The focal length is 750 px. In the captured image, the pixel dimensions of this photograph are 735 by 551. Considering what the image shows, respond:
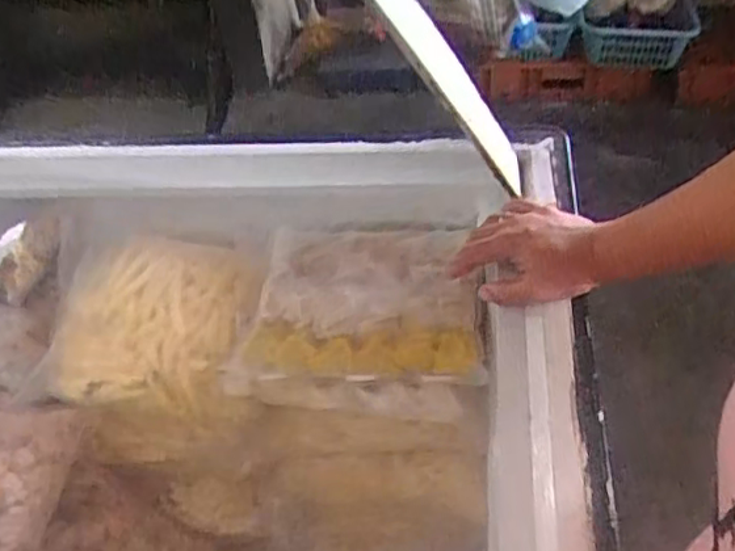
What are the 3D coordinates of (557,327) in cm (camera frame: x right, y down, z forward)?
(15.1, 4.1, 59.3)

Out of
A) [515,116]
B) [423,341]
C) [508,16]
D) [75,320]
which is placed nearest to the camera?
[423,341]

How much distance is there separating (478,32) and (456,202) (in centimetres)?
121.5

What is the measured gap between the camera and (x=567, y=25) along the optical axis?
6.838 feet

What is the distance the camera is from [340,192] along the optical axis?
30.55 inches

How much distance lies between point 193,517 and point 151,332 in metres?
0.267

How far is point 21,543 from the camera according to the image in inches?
26.33

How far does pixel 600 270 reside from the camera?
593mm

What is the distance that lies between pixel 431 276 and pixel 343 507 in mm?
293

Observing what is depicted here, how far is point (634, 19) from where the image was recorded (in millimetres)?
2028

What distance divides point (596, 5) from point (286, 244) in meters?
1.706

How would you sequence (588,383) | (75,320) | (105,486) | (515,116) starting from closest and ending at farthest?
(588,383) → (75,320) → (105,486) → (515,116)

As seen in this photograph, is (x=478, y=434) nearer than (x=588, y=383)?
No

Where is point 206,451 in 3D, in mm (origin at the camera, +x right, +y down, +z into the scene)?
(-170, 187, 803)

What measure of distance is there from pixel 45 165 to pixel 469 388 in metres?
0.515

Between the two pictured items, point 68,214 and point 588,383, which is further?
point 68,214

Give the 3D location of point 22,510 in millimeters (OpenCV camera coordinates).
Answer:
(-304, 208, 674)

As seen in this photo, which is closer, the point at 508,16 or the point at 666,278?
the point at 666,278

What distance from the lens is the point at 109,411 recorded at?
29.51 inches

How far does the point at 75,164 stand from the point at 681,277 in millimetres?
621

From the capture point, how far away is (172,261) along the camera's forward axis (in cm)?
74.7

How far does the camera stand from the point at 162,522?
825 millimetres

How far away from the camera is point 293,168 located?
78.9 cm
